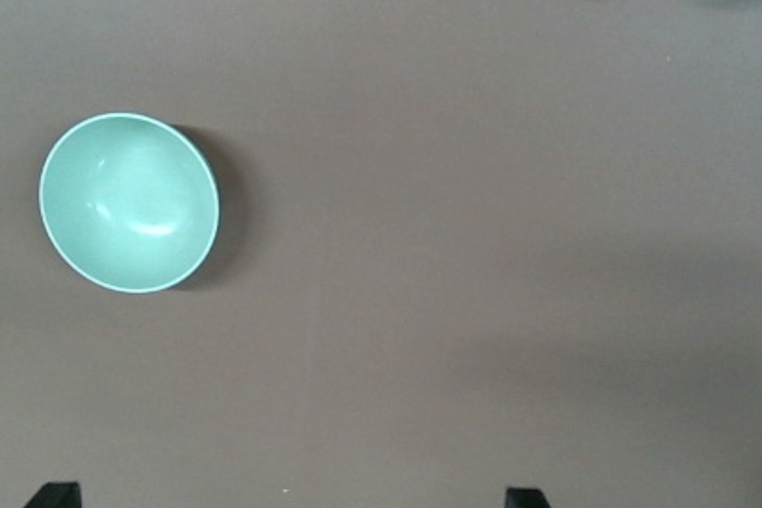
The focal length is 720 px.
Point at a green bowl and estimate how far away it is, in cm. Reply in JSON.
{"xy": [127, 188], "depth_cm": 57.4}
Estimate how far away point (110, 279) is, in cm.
55.8
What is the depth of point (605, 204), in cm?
55.5
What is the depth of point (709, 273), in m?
0.563
